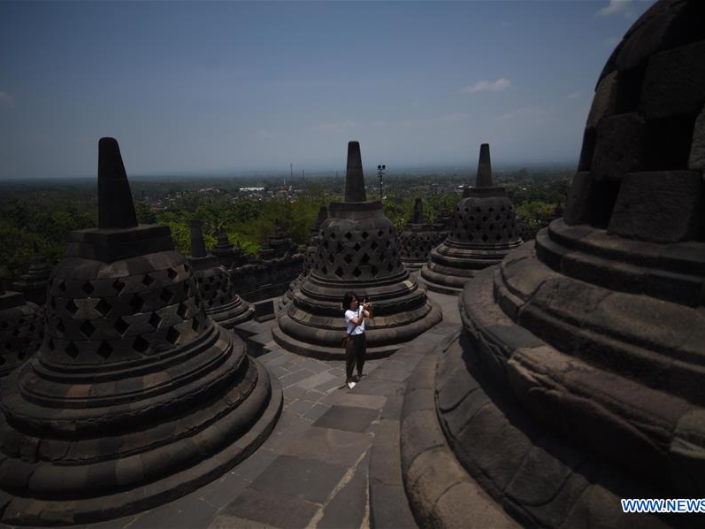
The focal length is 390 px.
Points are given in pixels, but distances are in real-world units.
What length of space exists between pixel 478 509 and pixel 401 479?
0.80 meters

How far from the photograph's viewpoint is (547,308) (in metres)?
2.39

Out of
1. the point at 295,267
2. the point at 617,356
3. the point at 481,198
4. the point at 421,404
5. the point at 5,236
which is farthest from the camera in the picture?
the point at 5,236

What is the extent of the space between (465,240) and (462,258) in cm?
68

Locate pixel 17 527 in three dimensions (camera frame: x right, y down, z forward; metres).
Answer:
(-3.13, 2.46, 3.78)

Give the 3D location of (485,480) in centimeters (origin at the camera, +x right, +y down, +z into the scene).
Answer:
(75, 122, 221)

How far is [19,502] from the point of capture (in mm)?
3906

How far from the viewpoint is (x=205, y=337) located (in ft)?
16.4

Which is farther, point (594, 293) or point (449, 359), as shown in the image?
point (449, 359)

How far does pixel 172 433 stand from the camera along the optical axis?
4222mm

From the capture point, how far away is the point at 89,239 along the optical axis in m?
4.57

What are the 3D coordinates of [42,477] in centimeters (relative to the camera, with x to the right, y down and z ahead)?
(-298, 205, 388)

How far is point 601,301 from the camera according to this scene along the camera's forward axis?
215 centimetres

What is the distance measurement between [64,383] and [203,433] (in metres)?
1.57

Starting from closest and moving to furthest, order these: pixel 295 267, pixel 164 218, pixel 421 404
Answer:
pixel 421 404, pixel 295 267, pixel 164 218

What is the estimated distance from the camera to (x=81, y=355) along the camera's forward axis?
4.38 metres

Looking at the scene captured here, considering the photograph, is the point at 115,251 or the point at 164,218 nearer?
the point at 115,251

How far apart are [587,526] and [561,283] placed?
4.35ft

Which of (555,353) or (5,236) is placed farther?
(5,236)

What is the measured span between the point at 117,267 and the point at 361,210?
188 inches

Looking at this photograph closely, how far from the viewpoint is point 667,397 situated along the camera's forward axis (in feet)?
5.48

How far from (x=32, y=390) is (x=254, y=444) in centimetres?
245

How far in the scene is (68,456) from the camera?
3973 millimetres
